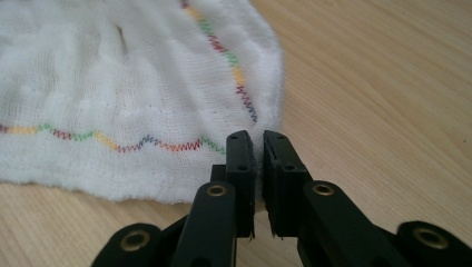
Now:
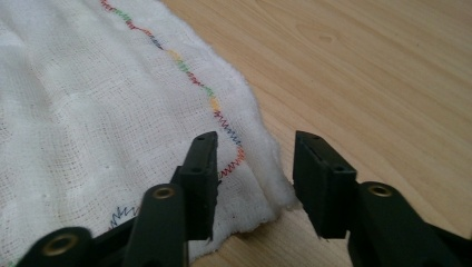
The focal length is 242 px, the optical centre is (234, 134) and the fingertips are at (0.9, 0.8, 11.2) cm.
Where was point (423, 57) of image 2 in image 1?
[407, 22]
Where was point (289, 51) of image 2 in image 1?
[300, 10]
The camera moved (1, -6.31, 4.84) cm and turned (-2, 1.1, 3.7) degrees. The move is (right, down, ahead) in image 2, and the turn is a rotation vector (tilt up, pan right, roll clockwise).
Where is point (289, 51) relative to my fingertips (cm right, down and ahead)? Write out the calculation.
Match in image 1: (300, 10)
Lens distortion: small
Without the rotation = (300, 10) rotated by (2, -1.1, -3.7) degrees = (288, -4)
Parallax in y = -4 - 51 = -55 px
Pixels from centre = -4 - 134 = -138 px
Depth = (focal length * move down - pixels from centre * move ahead) / parallax = (242 * (-6.31) - (-138) * 4.84) / (-55) = (-1527.02 - (-667.92)) / (-55) = -859.1 / (-55) = 15.6 cm
Right of the camera = (x - centre x) * depth / focal length = (289 - 234) * 15.6 / 242 = 3.5 cm
Down from the camera = (y - centre y) * depth / focal length = (51 - 134) * 15.6 / 242 = -5.4 cm
Offset = (right, down, depth) - fingertips = (3.5, -5.4, 15.6) - (0.9, 0.8, 11.2) = (2.6, -6.2, 4.4) cm
Between the fingers? no
